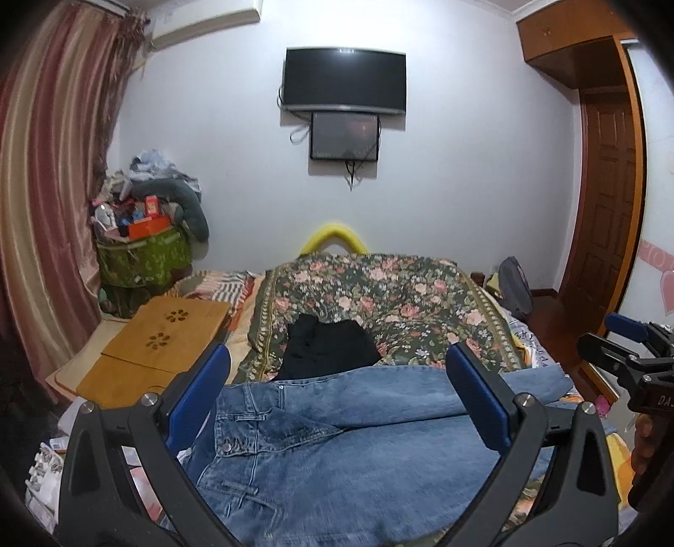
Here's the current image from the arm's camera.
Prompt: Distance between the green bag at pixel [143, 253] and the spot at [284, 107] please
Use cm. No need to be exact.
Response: Best guess: 117 cm.

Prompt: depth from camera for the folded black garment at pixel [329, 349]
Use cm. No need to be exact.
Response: The camera is 61 cm from the folded black garment at pixel [329, 349].

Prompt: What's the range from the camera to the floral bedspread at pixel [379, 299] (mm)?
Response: It's 814 mm away.

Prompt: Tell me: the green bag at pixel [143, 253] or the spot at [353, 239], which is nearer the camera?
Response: the green bag at pixel [143, 253]

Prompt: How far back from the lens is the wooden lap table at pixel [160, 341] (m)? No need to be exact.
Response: I'd estimate 0.59 m.

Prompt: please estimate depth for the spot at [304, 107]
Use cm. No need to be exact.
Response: Approximately 129 cm.

